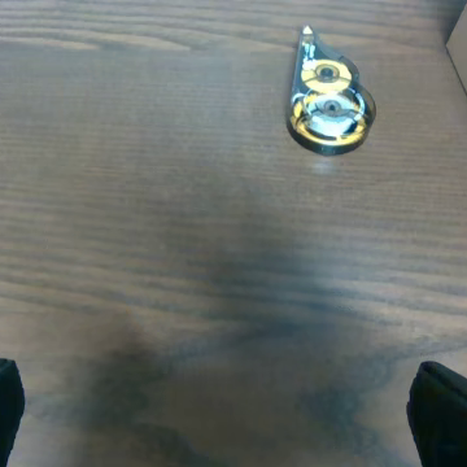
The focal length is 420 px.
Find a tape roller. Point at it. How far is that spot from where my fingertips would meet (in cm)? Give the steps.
Where the fingertips would meet: pixel (208, 383), depth ≈ 9.5 cm
Tape roller: pixel (331, 114), depth ≈ 22.8 cm
Ahead = object depth − fingertip depth = 22.8 − 9.5 = 13.3 cm
Right of the fingertips ≈ 6.5 cm
Down from the fingertips ≈ -9.8 cm
Straight-line distance = √(ahead² + right² + down²) = √(13.3² + 6.5² + (-9.8)²) = 17.8 cm
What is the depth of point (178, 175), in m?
0.225
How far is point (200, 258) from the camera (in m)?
0.201
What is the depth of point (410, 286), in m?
0.192
